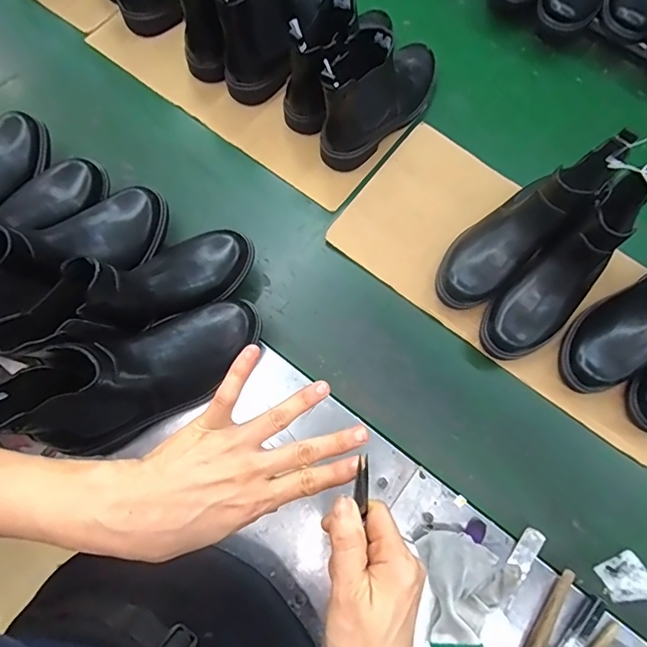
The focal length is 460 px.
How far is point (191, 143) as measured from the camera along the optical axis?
725 mm

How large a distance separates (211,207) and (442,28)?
52.4 cm

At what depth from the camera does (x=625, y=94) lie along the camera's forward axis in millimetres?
777

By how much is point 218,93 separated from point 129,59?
0.584 ft

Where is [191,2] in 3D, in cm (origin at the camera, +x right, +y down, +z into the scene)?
(-18.4, -44.6, 64.2)

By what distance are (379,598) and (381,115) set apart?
0.61 m

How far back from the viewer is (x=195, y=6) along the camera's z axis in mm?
647

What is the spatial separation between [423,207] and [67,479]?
56.2 cm

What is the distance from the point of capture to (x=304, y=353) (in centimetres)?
62.0

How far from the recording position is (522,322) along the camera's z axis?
60.1 centimetres

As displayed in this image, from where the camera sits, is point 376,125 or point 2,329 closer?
point 2,329

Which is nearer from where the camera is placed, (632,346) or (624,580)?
(624,580)

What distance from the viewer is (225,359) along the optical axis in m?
0.56

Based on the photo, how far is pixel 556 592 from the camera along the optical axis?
0.51 meters

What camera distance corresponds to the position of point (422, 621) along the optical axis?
0.49 meters

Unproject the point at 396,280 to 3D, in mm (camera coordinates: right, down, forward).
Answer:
(105, -62, 663)

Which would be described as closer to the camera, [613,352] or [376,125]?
[613,352]

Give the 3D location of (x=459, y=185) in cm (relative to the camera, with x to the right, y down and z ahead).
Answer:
(19.7, -20.0, 66.8)

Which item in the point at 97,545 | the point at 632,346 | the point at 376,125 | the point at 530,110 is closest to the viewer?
the point at 97,545

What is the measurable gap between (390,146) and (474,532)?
21.81 inches

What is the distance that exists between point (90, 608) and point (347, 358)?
15.47 inches

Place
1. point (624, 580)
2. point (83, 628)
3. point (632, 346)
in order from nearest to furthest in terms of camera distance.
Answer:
point (83, 628) < point (624, 580) < point (632, 346)

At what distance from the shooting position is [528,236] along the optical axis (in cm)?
59.5
